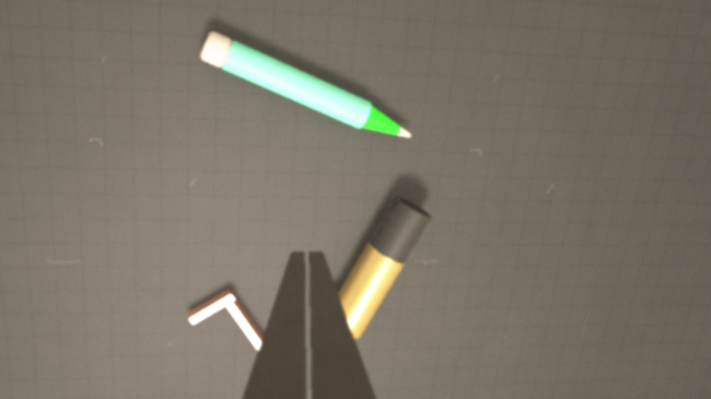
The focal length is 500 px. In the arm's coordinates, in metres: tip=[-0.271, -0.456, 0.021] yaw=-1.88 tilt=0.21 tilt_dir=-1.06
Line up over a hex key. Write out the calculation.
Hex key: at (233, 310)
Where the gripper would land: (267, 137)
Gap right in the image ≈ -0.019 m
Gap up in the image ≈ -0.079 m
Image right, in the arm's axes = (cos(yaw), sin(yaw)) = (cos(-1.88), sin(-1.88)) = (-0.304, -0.953)
Image up, in the arm's axes = (-sin(yaw), cos(yaw)) = (0.953, -0.304)
Move = gap right * image right + gap up * image up = -0.019 * (-0.304, -0.953) + (-0.079) * (0.953, -0.304) = (-0.070, 0.042) m
Target = tip + move = (-0.271, -0.456) + (-0.070, 0.042) = (-0.341, -0.414) m
Distance to move = sqrt((-0.070)^2 + 0.042^2) = 0.082 m
Lined up before moving (within 0.02 m)? 0.082 >= 0.02, so no
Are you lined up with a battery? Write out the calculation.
Battery: at (382, 262)
Where the gripper would land: (267, 137)
Gap right in the image ≈ 0.047 m
Gap up in the image ≈ -0.054 m
Image right, in the arm's axes = (cos(yaw), sin(yaw)) = (cos(-1.88), sin(-1.88)) = (-0.304, -0.953)
Image up, in the arm's axes = (-sin(yaw), cos(yaw)) = (0.953, -0.304)
Move = gap right * image right + gap up * image up = 0.047 * (-0.304, -0.953) + (-0.054) * (0.953, -0.304) = (-0.066, -0.028) m
Target = tip + move = (-0.271, -0.456) + (-0.066, -0.028) = (-0.337, -0.484) m
Distance to move = sqrt((-0.066)^2 + (-0.028)^2) = 0.072 m
Lined up (within 0.02 m)? 0.072 >= 0.02, so no
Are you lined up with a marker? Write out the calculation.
Marker: at (296, 84)
Where the gripper would land: (267, 137)
Gap right in the image ≈ 0.011 m
Gap up in the image ≈ 0.024 m
Image right, in the arm's axes = (cos(yaw), sin(yaw)) = (cos(-1.88), sin(-1.88)) = (-0.304, -0.953)
Image up, in the arm's axes = (-sin(yaw), cos(yaw)) = (0.953, -0.304)
Move = gap right * image right + gap up * image up = 0.011 * (-0.304, -0.953) + 0.024 * (0.953, -0.304) = (0.020, -0.018) m
Target = tip + move = (-0.271, -0.456) + (0.020, -0.018) = (-0.251, -0.474) m
Distance to move = sqrt(0.020^2 + (-0.018)^2) = 0.027 m
Lined up (within 0.02 m)? 0.027 >= 0.02, so no
